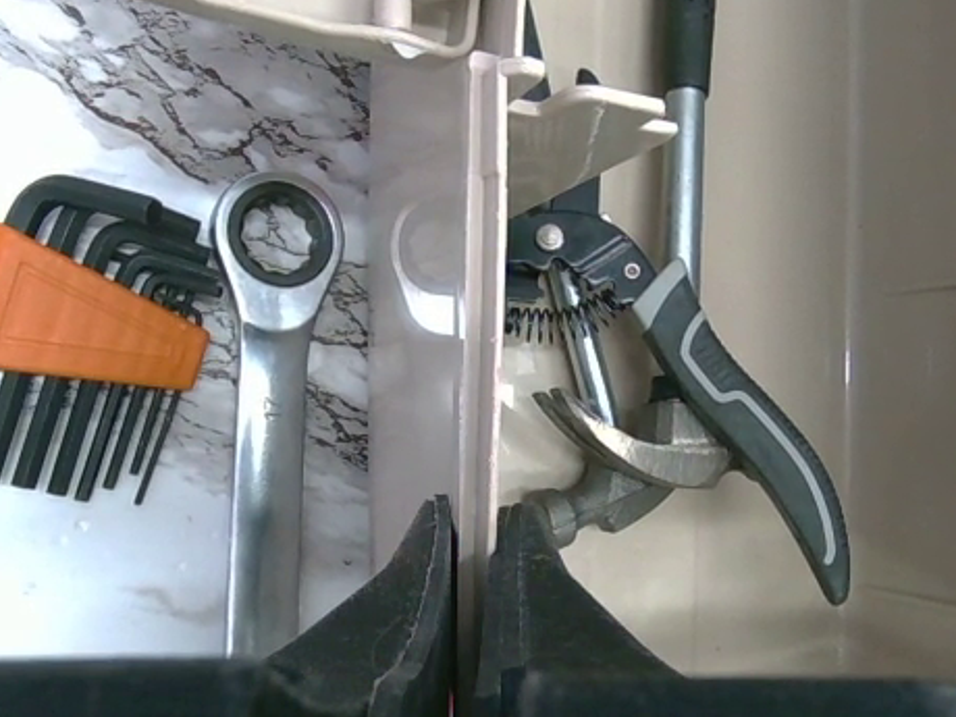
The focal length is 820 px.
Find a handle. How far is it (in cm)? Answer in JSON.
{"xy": [728, 402], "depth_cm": 22.3}
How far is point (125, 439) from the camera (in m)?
0.19
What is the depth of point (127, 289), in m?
0.19
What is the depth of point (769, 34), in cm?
27.9
